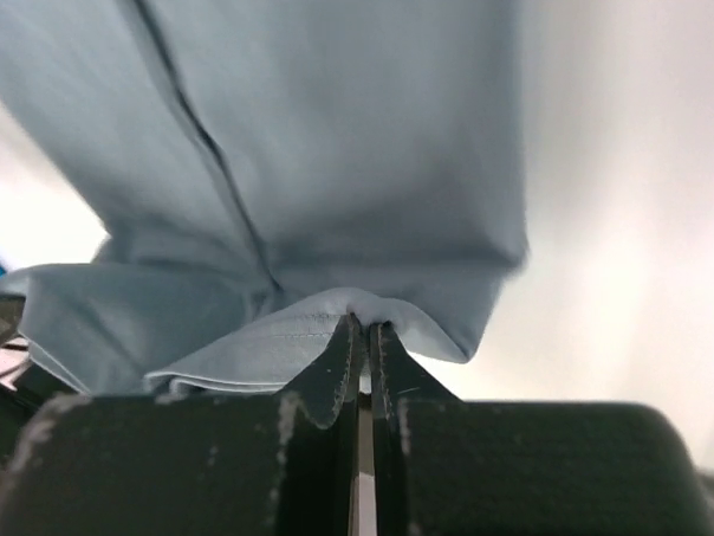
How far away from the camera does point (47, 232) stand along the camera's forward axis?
36.6 cm

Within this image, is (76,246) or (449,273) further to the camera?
(76,246)

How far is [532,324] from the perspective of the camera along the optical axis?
22.1 centimetres

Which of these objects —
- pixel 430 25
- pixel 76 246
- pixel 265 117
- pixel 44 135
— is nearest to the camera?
pixel 430 25

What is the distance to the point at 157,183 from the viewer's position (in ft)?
0.814

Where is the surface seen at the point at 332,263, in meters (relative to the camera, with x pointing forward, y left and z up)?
(0.229, 0.013, 0.002)

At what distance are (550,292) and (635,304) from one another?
0.035 m

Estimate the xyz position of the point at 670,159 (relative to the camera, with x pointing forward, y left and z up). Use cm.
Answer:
(14.7, -10.3, 3.6)

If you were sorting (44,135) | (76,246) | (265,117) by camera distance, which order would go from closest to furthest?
(265,117) < (44,135) < (76,246)

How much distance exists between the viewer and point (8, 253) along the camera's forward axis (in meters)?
0.427

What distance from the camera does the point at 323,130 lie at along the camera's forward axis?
7.12 inches

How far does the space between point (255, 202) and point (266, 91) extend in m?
0.059

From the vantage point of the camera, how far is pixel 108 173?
0.263 m

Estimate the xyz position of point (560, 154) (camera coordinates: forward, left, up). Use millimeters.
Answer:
(161, -72, 40)

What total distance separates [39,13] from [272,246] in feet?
0.471

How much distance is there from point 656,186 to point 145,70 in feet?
0.678

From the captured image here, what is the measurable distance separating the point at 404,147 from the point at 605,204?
0.077 m

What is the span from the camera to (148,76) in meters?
0.199

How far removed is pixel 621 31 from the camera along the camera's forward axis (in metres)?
0.130

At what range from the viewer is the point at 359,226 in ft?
0.684

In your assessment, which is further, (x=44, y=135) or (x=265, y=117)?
(x=44, y=135)

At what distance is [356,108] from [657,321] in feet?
0.505
